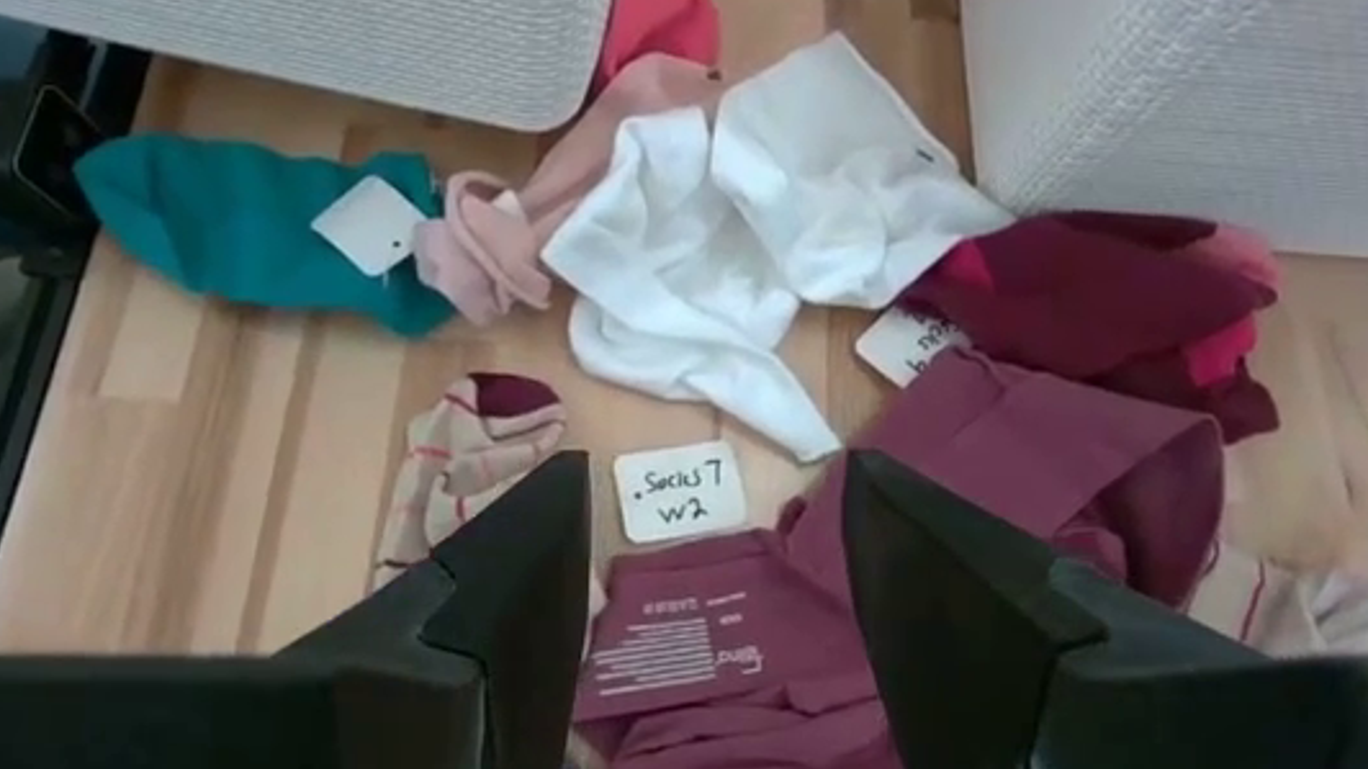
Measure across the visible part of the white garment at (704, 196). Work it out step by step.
True span ~ 11.7 cm
Edges: (618, 131), (850, 305)
Apparent span = sqrt((850 - 618)**2 + (305 - 131)**2) = 290 px
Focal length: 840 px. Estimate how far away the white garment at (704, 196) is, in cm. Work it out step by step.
Depth = focal length * true span / apparent span = 840 * 11.7 / 290 = 33.9 cm
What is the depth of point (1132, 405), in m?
0.296
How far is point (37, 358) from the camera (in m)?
0.338
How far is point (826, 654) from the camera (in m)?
0.294
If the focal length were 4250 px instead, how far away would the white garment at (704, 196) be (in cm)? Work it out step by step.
Depth = focal length * true span / apparent span = 4250 * 11.7 / 290 = 171.5 cm
